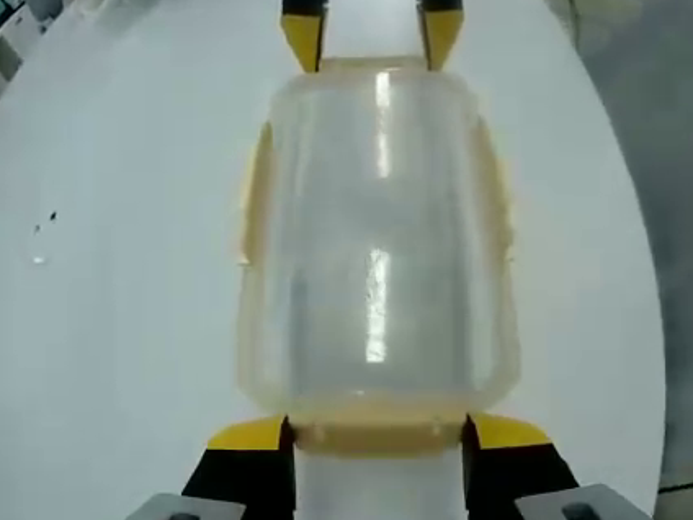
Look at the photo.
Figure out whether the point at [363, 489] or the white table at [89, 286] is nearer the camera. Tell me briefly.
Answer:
Should be the point at [363, 489].
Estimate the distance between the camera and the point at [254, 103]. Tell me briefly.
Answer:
Around 28.6 cm.
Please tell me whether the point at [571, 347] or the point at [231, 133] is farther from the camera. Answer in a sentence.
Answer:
My answer is the point at [231, 133].
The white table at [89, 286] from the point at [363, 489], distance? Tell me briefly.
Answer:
approx 27.7 cm
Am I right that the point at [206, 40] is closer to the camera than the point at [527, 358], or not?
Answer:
no
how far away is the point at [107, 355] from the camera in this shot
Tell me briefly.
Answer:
Looks like 22.8 cm.
